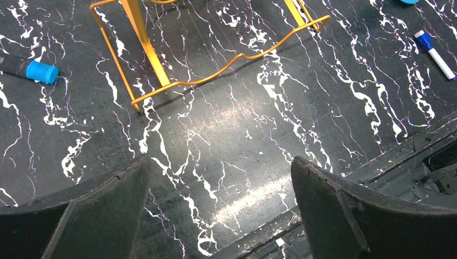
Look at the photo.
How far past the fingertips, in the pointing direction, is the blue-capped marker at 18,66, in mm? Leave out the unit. 197
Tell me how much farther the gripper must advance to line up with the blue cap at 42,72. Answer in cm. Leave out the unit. 19.1
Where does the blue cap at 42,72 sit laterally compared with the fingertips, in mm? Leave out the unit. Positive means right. -256
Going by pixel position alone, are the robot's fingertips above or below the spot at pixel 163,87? below
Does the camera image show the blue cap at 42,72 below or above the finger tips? above
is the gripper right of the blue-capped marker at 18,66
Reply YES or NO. YES
